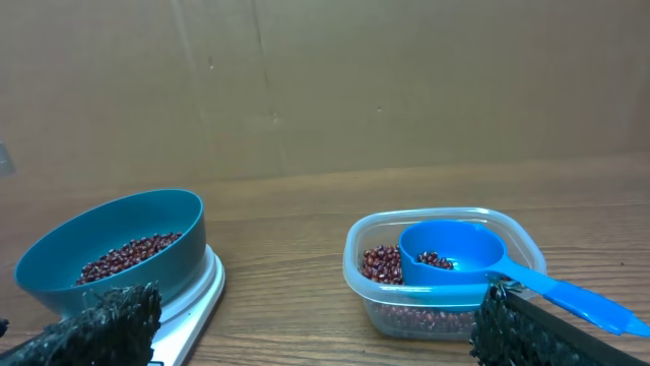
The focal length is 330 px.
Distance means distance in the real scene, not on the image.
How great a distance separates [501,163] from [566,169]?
0.311ft

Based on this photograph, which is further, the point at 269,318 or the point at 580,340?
the point at 269,318

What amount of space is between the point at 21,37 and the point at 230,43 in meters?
0.399

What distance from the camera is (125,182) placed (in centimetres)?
71.2

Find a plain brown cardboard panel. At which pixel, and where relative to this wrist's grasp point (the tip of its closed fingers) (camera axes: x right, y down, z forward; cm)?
[325,81], offset (0.6, -20.8, 47.9)

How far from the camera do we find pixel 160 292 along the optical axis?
11.69 inches

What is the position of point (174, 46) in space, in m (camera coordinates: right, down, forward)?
(-0.262, -0.239, 0.578)

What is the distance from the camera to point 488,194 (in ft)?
1.606

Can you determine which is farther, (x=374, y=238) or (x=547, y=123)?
(x=547, y=123)

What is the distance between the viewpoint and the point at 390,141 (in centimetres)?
60.4

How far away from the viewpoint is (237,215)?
21.03 inches

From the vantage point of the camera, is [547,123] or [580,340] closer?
[580,340]

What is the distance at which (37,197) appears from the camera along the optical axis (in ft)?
2.377

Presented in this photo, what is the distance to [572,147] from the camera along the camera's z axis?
56.7 centimetres

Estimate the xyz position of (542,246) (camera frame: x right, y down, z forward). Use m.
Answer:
(0.251, 0.074, 0.372)

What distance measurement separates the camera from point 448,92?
0.555 metres

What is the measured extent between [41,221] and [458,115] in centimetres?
78.5

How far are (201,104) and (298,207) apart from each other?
0.918 feet
